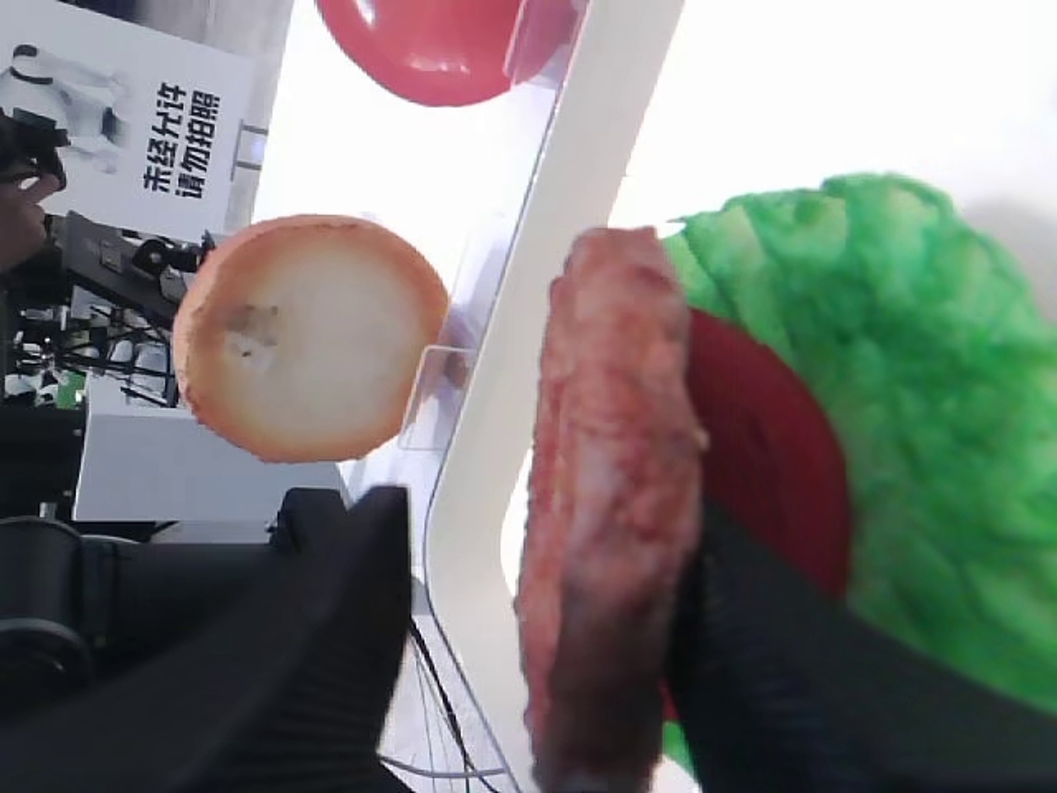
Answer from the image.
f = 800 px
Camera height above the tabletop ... 13.6cm.
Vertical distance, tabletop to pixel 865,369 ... 1.9cm.
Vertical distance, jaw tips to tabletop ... 7.0cm.
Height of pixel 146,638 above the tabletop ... 7.8cm.
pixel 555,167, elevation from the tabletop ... 1.9cm.
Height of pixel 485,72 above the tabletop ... 3.0cm.
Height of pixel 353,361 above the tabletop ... 4.1cm.
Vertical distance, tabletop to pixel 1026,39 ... 0.0cm.
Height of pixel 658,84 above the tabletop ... 0.0cm.
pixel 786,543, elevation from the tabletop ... 2.7cm.
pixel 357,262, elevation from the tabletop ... 4.7cm.
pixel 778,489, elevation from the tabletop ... 2.7cm.
